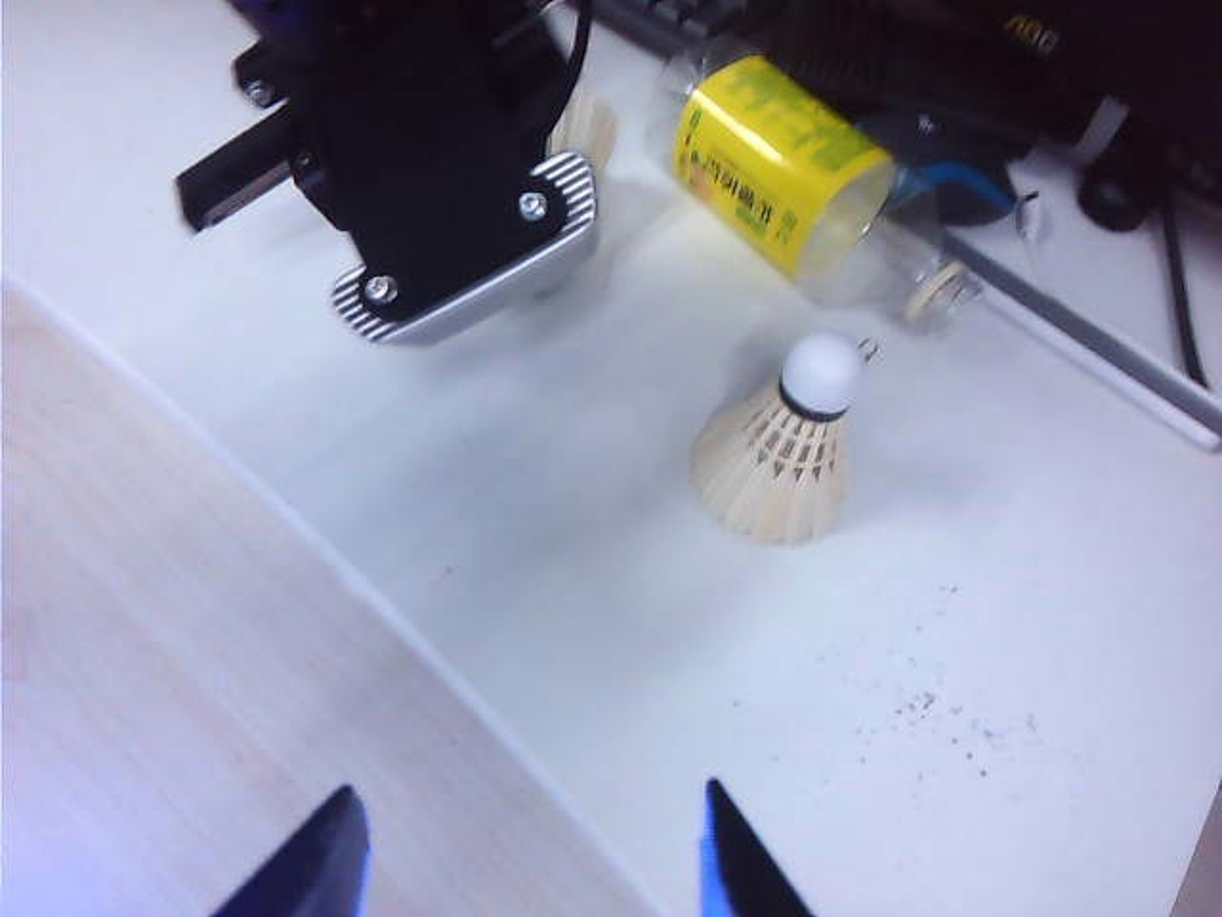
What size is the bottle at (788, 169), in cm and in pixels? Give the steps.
Physical span ≈ 17.0 cm
Edge pixels: (670, 62), (949, 314)
Span in the image = sqrt((949 - 670)^2 + (314 - 62)^2) = 376 px
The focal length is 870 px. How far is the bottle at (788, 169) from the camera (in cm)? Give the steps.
Distance = focal length * physical span / span in the image = 870 * 17.0 / 376 = 39.3 cm
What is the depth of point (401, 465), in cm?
33.2
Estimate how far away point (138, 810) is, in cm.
31.2
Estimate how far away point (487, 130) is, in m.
0.224
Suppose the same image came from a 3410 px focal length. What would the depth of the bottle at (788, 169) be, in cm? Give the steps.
Distance = focal length * physical span / span in the image = 3410 * 17.0 / 376 = 154.2 cm
